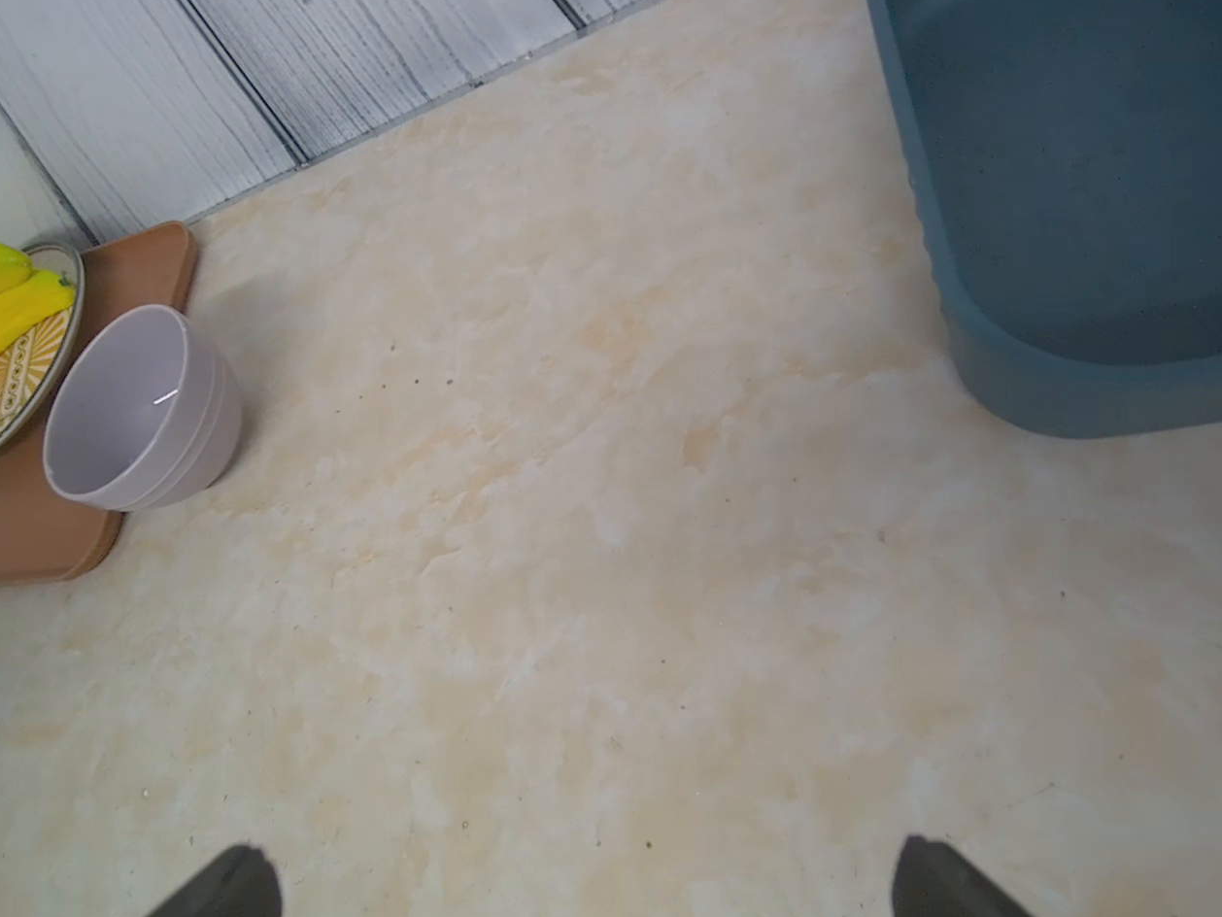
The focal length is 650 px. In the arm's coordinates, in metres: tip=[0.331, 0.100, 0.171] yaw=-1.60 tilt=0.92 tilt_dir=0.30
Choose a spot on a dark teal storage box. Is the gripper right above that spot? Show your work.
Dark teal storage box: pixel (1181, 116)
Spot straight below the gripper: (767, 811)
Gap right in the image ≈ 0.176 m
Gap up in the image ≈ 0.228 m
Image right, in the arm's axes = (cos(yaw), sin(yaw)) = (cos(-1.60), sin(-1.60)) = (-0.029, -1.000)
Image up, in the arm's axes = (-sin(yaw), cos(yaw)) = (1.000, -0.029)
Move = gap right × image right + gap up × image up = 0.176 × (-0.029, -1.000) + 0.228 × (1.000, -0.029) = (0.223, -0.183) m
Goal = tip + move = (0.331, 0.100) + (0.223, -0.183) = (0.554, -0.083) m
Distance to move = √(0.223² + (-0.183)²) = 0.288 m
Lined up (within 0.02 m)? 0.288 ≥ 0.02, so no
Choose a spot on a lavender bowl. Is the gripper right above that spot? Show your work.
Lavender bowl: pixel (135, 407)
Spot straight below the gripper: (767, 811)
Gap right in the image ≈ -0.368 m
Gap up in the image ≈ 0.210 m
Image right, in the arm's axes = (cos(yaw), sin(yaw)) = (cos(-1.60), sin(-1.60)) = (-0.029, -1.000)
Image up, in the arm's axes = (-sin(yaw), cos(yaw)) = (1.000, -0.029)
Move = gap right × image right + gap up × image up = -0.368 × (-0.029, -1.000) + 0.210 × (1.000, -0.029) = (0.221, 0.362) m
Goal = tip + move = (0.331, 0.100) + (0.221, 0.362) = (0.552, 0.462) m
Distance to move = √(0.221² + 0.362²) = 0.424 m
Lined up (within 0.02 m)? 0.424 ≥ 0.02, so no
